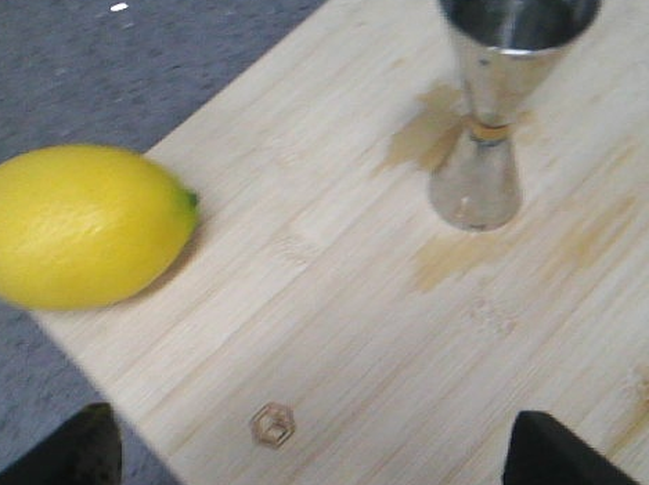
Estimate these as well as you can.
Input: Identify whether the jigger is left or right of the gripper in the image.
Output: Right.
Input: would 3 inches of forward travel leave the gripper short of the jigger
(Y/N)
Output: Y.
